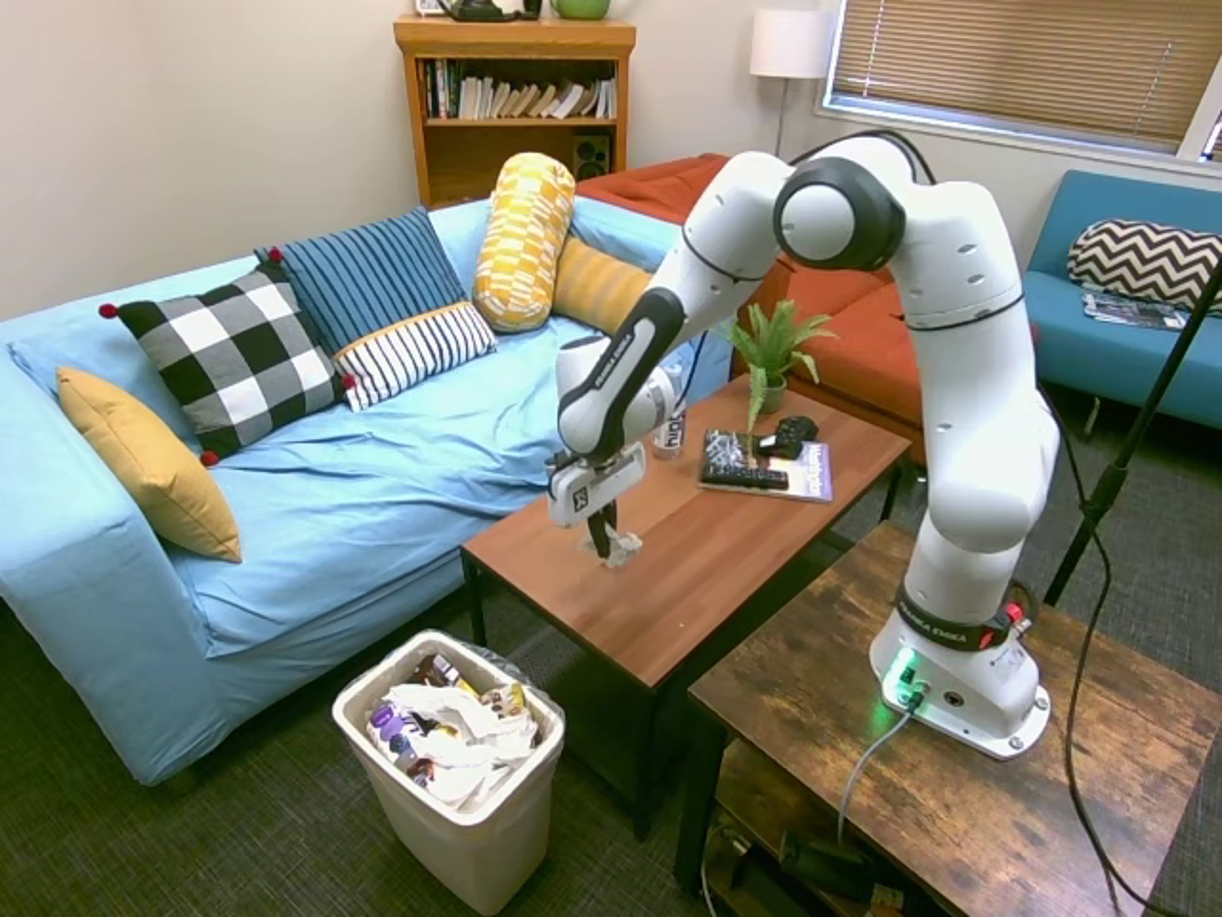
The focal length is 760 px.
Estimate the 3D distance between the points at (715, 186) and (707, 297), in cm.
11.8
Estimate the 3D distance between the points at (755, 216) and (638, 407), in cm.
28.3
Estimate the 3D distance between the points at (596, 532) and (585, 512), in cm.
7.2
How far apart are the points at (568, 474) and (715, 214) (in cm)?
42.7
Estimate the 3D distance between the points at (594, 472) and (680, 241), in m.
0.379
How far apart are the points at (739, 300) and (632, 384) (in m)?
0.157
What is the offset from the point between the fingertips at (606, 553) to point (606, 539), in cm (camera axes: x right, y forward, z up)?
0.0, -2.7, 2.4
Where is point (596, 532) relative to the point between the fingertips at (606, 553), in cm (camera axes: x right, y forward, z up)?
-1.5, -3.0, 3.6
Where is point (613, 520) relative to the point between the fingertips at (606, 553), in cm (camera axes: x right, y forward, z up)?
1.2, -1.9, 5.3
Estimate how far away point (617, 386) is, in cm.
91.5
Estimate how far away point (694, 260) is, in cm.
84.8
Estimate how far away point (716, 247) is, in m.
0.827
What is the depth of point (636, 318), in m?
0.877
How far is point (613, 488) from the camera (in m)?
1.158
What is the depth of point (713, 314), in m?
0.872
